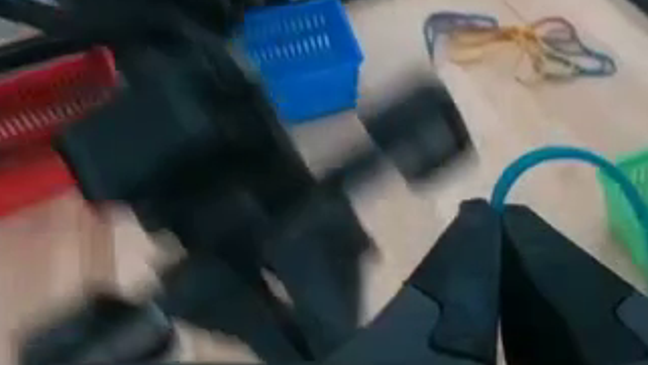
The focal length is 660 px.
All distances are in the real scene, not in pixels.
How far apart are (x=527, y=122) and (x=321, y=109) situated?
183 millimetres

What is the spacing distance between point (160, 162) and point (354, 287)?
85mm

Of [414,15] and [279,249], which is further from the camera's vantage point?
[414,15]

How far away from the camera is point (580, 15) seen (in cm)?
63.5

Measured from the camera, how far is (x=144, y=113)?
21.6 centimetres

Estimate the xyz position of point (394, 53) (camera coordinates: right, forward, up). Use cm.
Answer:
(7.1, 64.4, 12.8)

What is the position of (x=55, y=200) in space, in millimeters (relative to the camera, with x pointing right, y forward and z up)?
(-217, 591, -13)

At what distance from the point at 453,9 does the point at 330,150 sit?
23.0 centimetres

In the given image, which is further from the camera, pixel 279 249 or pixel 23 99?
pixel 23 99

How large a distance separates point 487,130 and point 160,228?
1.198 ft

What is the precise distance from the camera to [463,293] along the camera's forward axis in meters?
0.07

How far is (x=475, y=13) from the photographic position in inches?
26.28

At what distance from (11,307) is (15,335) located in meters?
0.03

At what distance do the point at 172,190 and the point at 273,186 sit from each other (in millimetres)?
35

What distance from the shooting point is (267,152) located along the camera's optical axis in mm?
252

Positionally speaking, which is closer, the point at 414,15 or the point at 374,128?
the point at 374,128

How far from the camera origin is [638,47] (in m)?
0.59

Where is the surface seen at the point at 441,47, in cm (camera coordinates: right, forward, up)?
(11.7, 63.8, 13.5)

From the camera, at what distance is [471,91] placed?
58.9 centimetres

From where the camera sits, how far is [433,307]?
69 mm

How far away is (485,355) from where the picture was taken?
59mm

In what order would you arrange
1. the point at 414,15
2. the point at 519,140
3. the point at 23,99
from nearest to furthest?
the point at 519,140 → the point at 23,99 → the point at 414,15

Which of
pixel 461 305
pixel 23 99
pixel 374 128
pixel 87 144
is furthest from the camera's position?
pixel 23 99
